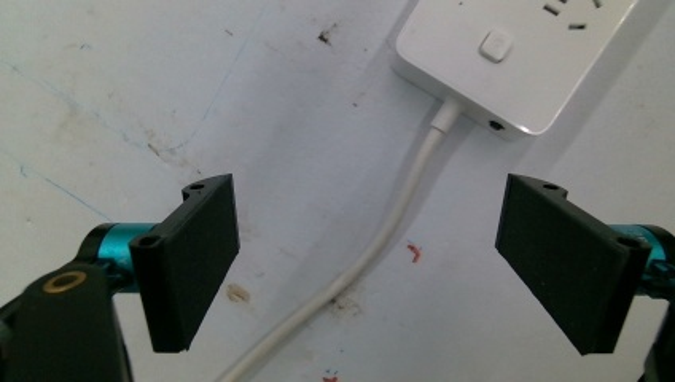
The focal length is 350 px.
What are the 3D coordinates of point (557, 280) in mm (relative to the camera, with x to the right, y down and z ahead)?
(52, 21, 82)

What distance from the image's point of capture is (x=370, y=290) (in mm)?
207

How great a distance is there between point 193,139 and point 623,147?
246mm

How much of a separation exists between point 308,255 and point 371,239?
40 millimetres

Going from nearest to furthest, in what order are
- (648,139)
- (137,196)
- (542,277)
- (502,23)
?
1. (542,277)
2. (502,23)
3. (648,139)
4. (137,196)

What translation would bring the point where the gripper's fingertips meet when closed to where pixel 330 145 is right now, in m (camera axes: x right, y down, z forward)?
(-0.014, -0.029, 0.092)

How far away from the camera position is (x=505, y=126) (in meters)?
0.171

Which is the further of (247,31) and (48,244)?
(48,244)

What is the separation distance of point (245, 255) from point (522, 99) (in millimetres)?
174

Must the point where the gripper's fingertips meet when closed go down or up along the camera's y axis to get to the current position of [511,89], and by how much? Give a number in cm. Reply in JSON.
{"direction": "up", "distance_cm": 5.0}

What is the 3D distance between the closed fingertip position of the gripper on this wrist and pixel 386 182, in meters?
0.092

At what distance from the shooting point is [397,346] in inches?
8.16

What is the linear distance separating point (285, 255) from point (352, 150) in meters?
0.075

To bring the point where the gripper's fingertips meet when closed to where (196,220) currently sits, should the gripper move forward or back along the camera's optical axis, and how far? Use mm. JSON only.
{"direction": "back", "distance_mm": 29}

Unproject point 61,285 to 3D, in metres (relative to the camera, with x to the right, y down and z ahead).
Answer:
(-0.052, 0.018, 0.064)

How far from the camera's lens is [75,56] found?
216 mm

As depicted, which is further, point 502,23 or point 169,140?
point 169,140

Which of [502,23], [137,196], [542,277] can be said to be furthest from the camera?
[137,196]

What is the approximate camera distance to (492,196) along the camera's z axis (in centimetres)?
19.6

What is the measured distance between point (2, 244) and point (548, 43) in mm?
347

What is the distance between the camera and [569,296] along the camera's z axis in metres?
0.078

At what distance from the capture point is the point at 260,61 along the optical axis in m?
0.205

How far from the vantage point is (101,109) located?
0.711 ft

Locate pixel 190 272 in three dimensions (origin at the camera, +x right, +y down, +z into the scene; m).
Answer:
(-0.033, 0.018, 0.077)

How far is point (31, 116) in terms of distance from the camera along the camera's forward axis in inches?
8.73

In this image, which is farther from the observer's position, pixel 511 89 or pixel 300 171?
pixel 300 171

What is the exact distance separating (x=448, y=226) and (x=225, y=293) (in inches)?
5.60
